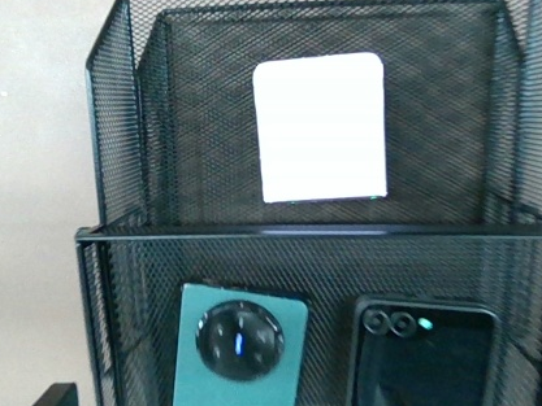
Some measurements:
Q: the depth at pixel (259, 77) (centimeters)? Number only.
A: 29.7
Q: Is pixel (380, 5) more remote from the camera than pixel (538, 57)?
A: yes
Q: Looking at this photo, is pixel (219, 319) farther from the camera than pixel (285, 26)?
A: no
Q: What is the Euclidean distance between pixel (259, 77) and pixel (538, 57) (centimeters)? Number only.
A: 15.6
